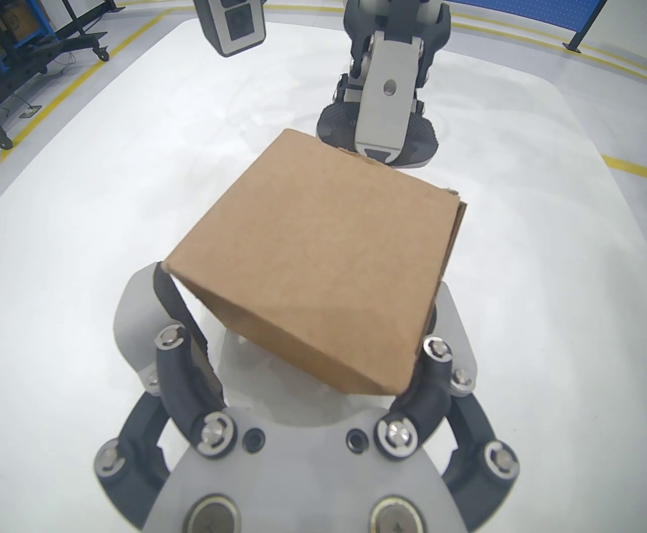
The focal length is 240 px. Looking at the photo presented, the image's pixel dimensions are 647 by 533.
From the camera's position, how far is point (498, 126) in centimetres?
26.0

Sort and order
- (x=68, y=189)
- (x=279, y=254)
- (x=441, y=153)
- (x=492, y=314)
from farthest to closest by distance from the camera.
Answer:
(x=441, y=153), (x=68, y=189), (x=492, y=314), (x=279, y=254)

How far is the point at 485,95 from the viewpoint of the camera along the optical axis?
0.290m

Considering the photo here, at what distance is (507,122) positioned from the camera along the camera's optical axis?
0.871ft

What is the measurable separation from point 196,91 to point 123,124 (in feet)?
0.284

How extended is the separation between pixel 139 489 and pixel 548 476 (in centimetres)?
19.3

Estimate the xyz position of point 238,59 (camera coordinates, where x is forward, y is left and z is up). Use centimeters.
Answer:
(29.4, 9.0, 27.1)

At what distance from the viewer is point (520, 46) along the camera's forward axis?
1.747 meters

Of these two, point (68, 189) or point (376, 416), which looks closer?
point (376, 416)

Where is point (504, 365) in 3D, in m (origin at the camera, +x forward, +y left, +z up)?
(0.143, -0.120, -0.058)

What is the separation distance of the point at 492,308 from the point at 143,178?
0.940ft

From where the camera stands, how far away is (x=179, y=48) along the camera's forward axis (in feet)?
1.007

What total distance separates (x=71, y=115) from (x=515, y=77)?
2030 millimetres

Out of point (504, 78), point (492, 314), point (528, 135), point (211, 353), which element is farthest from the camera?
point (504, 78)

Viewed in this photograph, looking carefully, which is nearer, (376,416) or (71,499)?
(376,416)

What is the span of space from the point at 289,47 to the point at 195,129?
207mm

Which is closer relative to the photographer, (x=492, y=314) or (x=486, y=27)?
(x=492, y=314)

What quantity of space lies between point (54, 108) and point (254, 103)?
6.611ft

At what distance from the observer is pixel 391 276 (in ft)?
0.266

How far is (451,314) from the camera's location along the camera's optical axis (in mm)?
98

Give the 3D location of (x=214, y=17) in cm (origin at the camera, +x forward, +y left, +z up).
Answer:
(12.9, 5.5, 14.8)

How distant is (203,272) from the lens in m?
0.080

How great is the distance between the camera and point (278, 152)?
0.106m
